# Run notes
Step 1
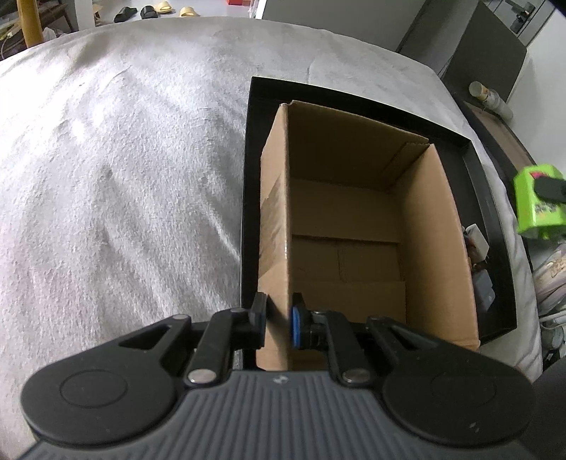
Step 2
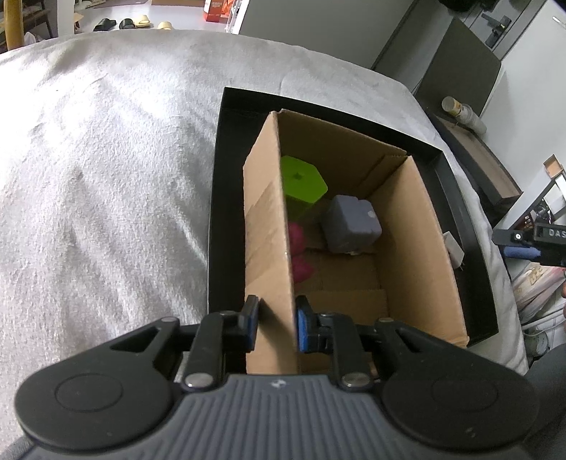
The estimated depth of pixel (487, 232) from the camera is 40.9 cm.
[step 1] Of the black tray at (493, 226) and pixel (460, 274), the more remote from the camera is the black tray at (493, 226).
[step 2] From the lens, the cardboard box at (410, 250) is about 23.0 cm away.
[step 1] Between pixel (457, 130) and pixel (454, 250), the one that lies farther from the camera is pixel (457, 130).
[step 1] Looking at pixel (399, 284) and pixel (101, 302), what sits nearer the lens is pixel (101, 302).
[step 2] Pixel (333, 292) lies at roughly 23.8 cm from the camera.
